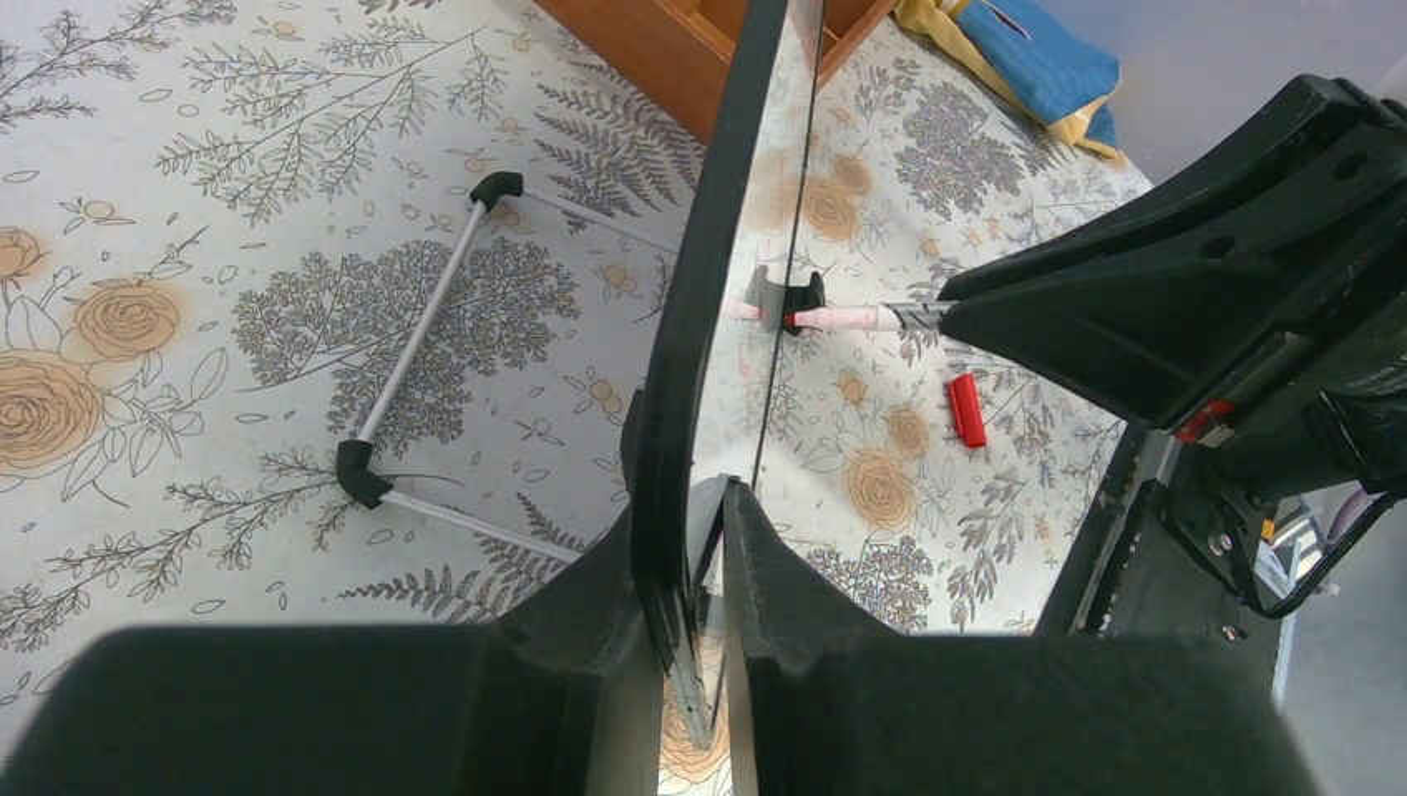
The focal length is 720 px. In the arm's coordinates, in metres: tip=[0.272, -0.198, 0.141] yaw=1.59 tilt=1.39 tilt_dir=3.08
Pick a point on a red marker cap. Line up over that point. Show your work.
Red marker cap: pixel (964, 385)
Going straight down, the gripper lands at: (547, 617)
Error right in the image ≈ 0.215 m
Error up in the image ≈ 0.145 m
Image right, in the arm's axes = (cos(yaw), sin(yaw)) = (cos(1.59), sin(1.59)) = (-0.019, 1.000)
Image up, in the arm's axes = (-sin(yaw), cos(yaw)) = (-1.000, -0.019)
Move = error right × image right + error up × image up = 0.215 × (-0.019, 1.000) + 0.145 × (-1.000, -0.019) = (-0.149, 0.212) m
Goal = tip + move = (0.272, -0.198) + (-0.149, 0.212) = (0.123, 0.014) m
Length of the move = √((-0.149)² + 0.212²) = 0.259 m
Lined up to begin with (within 0.02 m)? 0.259 ≥ 0.02, so no
